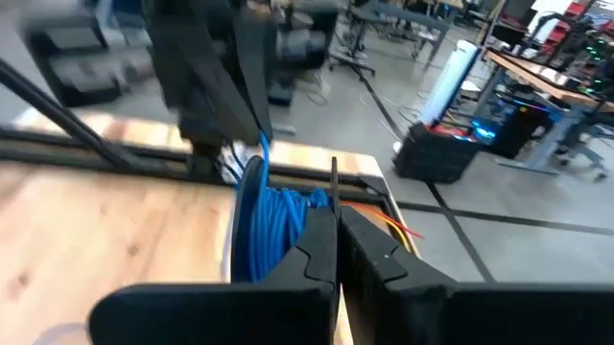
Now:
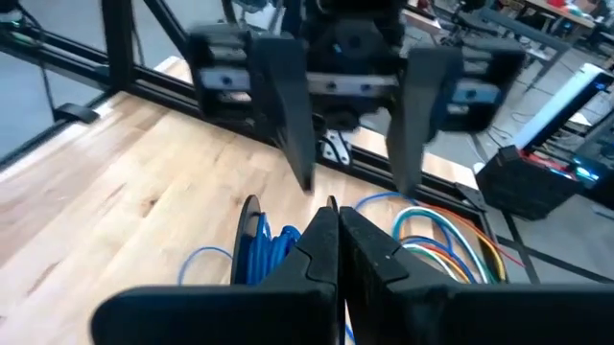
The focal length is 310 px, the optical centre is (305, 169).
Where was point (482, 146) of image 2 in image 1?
[397, 126]
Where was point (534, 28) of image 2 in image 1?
[420, 13]
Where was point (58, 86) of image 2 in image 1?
out of view
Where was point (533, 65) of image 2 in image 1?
[426, 46]
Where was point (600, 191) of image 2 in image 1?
[497, 145]
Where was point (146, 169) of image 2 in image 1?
[12, 243]
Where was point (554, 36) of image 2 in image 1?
[436, 18]
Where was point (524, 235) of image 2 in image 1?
[447, 198]
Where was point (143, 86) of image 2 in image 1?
[2, 147]
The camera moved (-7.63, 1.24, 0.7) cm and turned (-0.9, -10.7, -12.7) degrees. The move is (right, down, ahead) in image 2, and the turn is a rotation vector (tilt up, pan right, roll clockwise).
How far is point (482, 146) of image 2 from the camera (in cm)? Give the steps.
Match in image 1: (397, 126)
Lens distortion: small
Without the rotation = (397, 126) rotated by (0.9, 10.7, 12.7) degrees = (473, 147)
Shift in x = 473 - 482 = -9 px, too small to triangulate
Estimated depth ~ 265.8 cm
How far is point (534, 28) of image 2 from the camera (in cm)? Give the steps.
Match in image 1: (420, 13)
Lens distortion: small
Without the rotation = (420, 13) rotated by (0.9, 10.7, 12.7) degrees = (530, 29)
Shift in x = 530 - 534 = -4 px, too small to triangulate
Estimated depth ~ 382.4 cm
